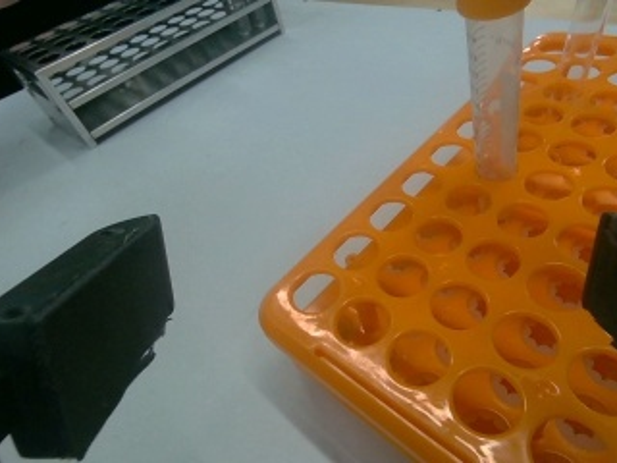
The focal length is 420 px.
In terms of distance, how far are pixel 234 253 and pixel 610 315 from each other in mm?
203

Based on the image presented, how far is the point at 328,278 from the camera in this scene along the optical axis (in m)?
0.18

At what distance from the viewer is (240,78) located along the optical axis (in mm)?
419

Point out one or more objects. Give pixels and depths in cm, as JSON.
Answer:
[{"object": "orange-capped tube", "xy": [496, 87], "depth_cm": 13.4}]

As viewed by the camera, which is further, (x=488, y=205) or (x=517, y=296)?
(x=488, y=205)

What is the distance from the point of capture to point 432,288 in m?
0.14

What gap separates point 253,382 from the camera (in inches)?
7.46

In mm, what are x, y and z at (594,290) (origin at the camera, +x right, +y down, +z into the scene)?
(55, 11, 75)

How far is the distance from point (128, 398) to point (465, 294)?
16.1cm

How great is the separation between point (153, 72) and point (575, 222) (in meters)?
0.39

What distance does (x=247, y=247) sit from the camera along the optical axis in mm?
251

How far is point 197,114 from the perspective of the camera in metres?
0.39

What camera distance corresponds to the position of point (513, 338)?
0.12 meters

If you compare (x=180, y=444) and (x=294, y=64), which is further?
(x=294, y=64)

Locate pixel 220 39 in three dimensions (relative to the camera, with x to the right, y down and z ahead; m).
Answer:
(-0.089, -0.198, 0.440)

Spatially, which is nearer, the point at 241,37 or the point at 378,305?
the point at 378,305

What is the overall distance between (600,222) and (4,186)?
440 millimetres

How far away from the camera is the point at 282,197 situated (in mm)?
274
